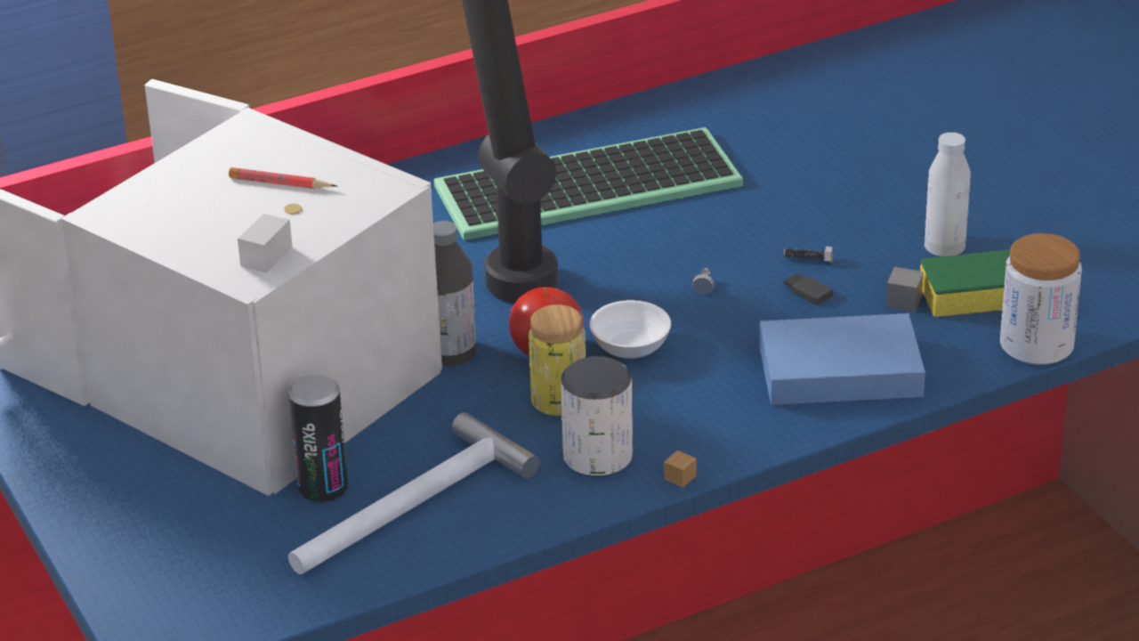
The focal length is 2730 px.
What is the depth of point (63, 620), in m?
3.55
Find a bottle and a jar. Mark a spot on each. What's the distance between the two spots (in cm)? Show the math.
Bottle: pixel (948, 198), depth ≈ 318.0 cm
Jar: pixel (553, 353), depth ≈ 293.1 cm
Offset across the image ≈ 49.1 cm
Depth offset = 318.0 − 293.1 = 24.9 cm
Total distance = √(offset across the image² + depth offset²) = √(49.1² + 24.9²) = 55.1 cm
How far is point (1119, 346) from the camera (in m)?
3.07
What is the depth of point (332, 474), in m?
2.85
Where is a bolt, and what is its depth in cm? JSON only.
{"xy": [811, 255], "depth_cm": 321.6}
